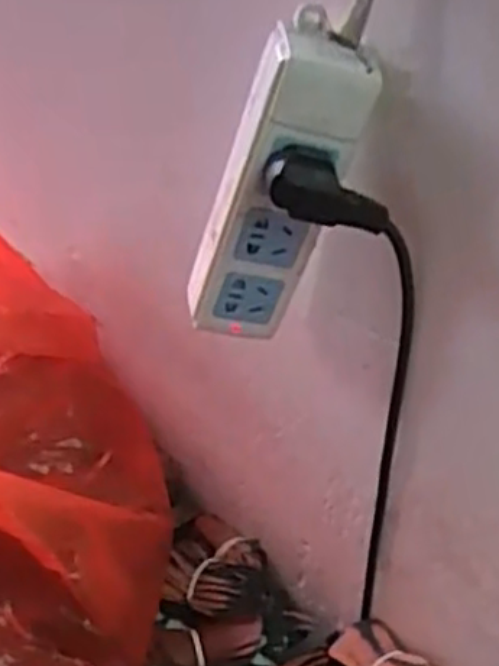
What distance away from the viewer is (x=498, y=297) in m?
0.451

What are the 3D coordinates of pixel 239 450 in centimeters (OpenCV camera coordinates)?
(-0.7, 8.6, 67.8)

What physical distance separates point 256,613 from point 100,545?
126 mm

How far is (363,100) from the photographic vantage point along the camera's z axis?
0.457 meters

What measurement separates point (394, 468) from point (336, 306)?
0.110 meters

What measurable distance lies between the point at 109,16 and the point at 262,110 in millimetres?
299

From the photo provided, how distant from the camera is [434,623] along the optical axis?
0.583 meters

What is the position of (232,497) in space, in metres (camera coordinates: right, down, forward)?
(-0.014, 0.125, 0.703)

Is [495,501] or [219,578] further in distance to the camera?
[219,578]

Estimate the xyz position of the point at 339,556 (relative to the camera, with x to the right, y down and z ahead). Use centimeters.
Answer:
(6.2, 15.5, 63.1)

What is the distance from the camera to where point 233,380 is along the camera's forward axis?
0.645 metres

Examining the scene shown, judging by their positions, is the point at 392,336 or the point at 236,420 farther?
the point at 236,420

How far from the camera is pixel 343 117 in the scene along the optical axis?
46.2 centimetres

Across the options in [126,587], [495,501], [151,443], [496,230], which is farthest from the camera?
[151,443]

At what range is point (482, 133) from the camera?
442mm

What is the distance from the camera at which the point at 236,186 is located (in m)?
0.489

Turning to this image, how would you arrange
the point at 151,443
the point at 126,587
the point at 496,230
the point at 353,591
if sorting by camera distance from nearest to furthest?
the point at 496,230, the point at 126,587, the point at 353,591, the point at 151,443

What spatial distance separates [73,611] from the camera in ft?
1.816

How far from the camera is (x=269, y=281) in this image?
52.5 cm

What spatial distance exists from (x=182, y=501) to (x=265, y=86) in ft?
1.218

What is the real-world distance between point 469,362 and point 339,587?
232 mm

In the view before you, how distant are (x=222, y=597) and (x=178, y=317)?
201 millimetres

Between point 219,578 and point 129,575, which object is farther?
point 219,578
